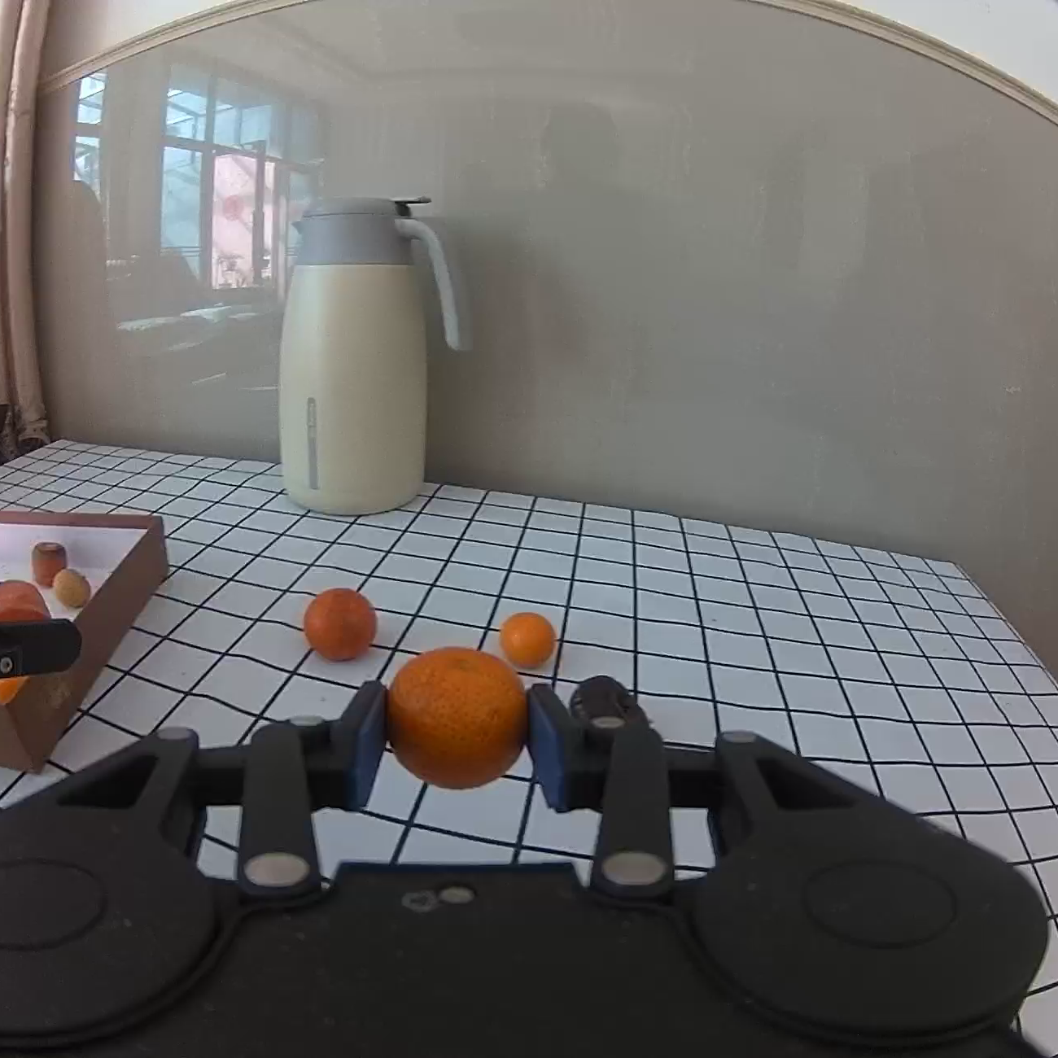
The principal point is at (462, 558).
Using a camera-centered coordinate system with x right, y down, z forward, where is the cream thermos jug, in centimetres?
-8.3, -15.2, 46.1
